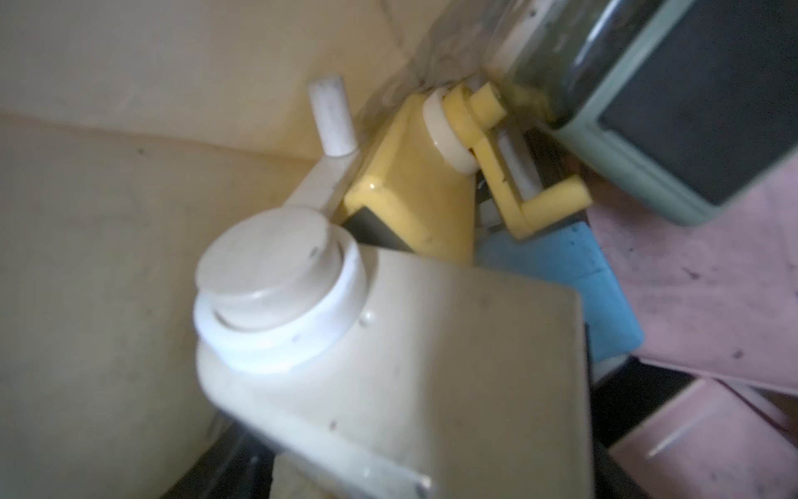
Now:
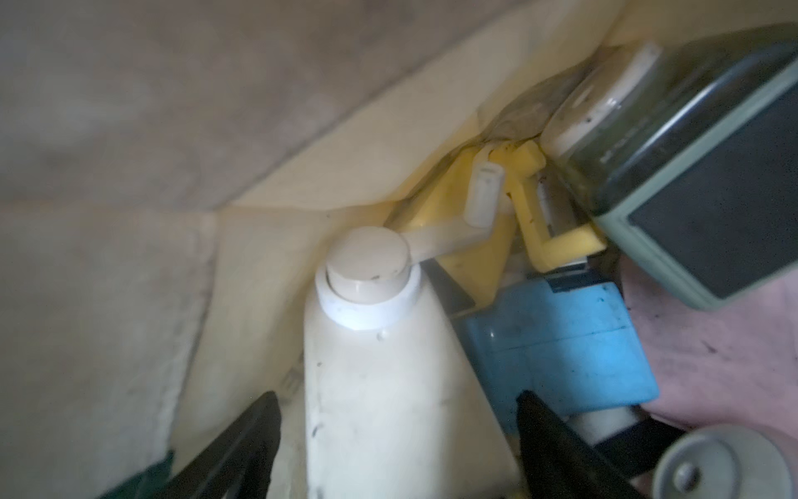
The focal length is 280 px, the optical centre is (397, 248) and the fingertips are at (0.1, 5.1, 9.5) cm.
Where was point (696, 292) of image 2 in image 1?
[688, 203]
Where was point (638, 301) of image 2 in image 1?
[609, 237]
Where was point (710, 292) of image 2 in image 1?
[703, 199]
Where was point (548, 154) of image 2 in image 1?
[493, 76]
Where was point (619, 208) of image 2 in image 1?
[585, 109]
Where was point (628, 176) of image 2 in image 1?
[592, 61]
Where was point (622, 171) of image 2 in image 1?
[583, 55]
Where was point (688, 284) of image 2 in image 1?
[679, 195]
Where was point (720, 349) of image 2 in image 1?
[703, 272]
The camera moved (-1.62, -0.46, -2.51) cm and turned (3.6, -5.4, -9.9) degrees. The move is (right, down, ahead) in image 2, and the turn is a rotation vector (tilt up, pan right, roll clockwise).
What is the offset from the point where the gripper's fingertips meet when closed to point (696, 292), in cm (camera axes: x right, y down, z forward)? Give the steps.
In image 1: (688, 203)
Lens distortion: small
With the camera's turn undone = (688, 203) rotated by (-3.6, 5.4, 9.9) degrees = (750, 275)
Shift in x = 750 - 696 = 54 px
Pixels from centre = 750 - 397 = 353 px
Depth = (focal length * move right - pixels from centre * move ahead) / shift = (280 * (-1.62) - 353 * (-2.51)) / 54 = (-453.6 - (-886.03)) / 54 = 432.43 / 54 = 8.0 cm
Right of the camera = (x - centre x) * depth / focal length = (696 - 397) * 8.0 / 280 = 8.5 cm
Down from the camera = (y - centre y) * depth / focal length = (292 - 248) * 8.0 / 280 = 1.3 cm
Offset = (right, down, depth) - fingertips = (8.5, 1.3, 8.0) - (0.1, 5.1, 9.5) = (8.4, -3.8, -1.5) cm
If I closed now, would that point be between the fingertips? no
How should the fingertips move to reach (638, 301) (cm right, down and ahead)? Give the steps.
In image 1: (609, 237)
Lens distortion: small
With the camera's turn undone = (609, 237) rotated by (-3.6, 5.4, 9.9) degrees = (652, 297)
Shift in x = 652 - 638 = 14 px
Pixels from centre = 652 - 397 = 255 px
Depth = (focal length * move right - pixels from centre * move ahead) / shift = (280 * (-1.62) - 255 * (-2.51)) / 14 = (-453.6 - (-640.05)) / 14 = 186.45 / 14 = 13.3 cm
Right of the camera: about 11.5 cm
Down from the camera: about 2.3 cm
Offset = (right, down, depth) - fingertips = (11.5, 2.3, 13.3) - (0.1, 5.1, 9.5) = (11.4, -2.8, 3.8) cm
If I closed now, would that point be between the fingertips? no
